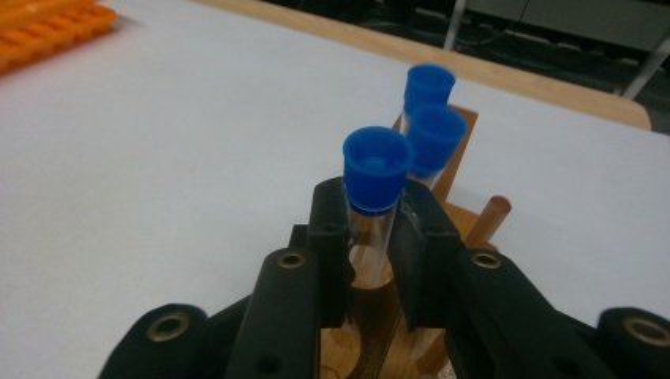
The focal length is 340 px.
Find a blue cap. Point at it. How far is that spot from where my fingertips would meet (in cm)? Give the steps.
Where the fingertips would meet: at (361, 209), depth ~ 11.2 cm
Blue cap: at (436, 131), depth ~ 8.6 cm
Ahead = object depth - fingertip depth = 8.6 - 11.2 = -2.6 cm
Right of the fingertips ~ 1.7 cm
Down from the fingertips ~ -2.1 cm
Straight-line distance = sqrt(ahead**2 + right**2 + down**2) = sqrt((-2.6)**2 + 1.7**2 + (-2.1)**2) = 3.7 cm
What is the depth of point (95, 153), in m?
0.266
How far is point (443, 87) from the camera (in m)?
0.113
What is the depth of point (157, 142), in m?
0.277
